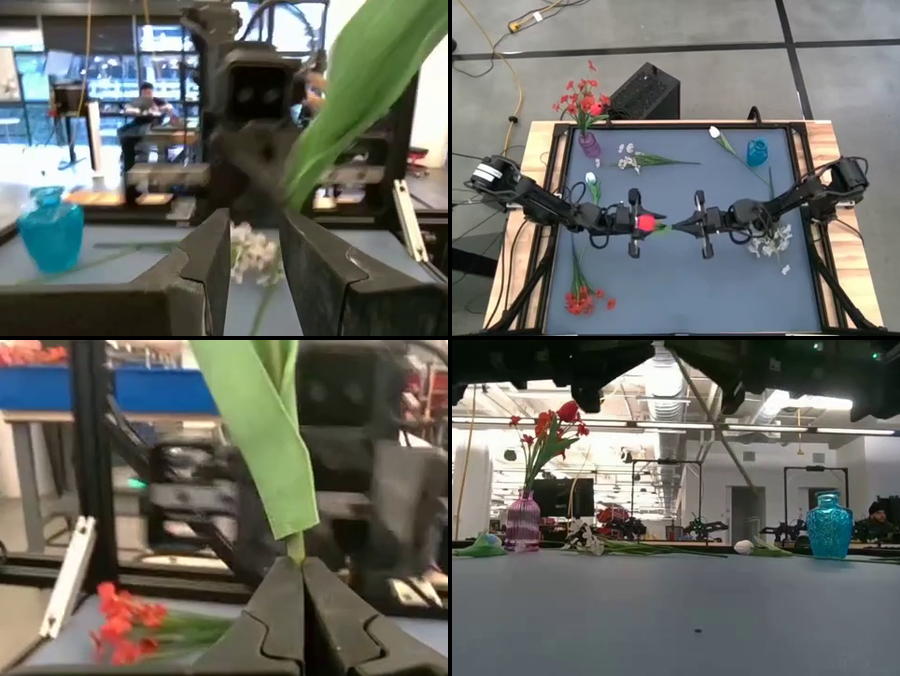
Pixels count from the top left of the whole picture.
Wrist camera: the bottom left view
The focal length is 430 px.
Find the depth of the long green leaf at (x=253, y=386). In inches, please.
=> roughly 4.3 in
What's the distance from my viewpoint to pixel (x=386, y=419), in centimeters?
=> roughly 20.3 cm
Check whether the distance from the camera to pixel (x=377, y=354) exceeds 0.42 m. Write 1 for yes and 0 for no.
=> 0
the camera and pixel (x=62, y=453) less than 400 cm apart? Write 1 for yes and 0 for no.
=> 1
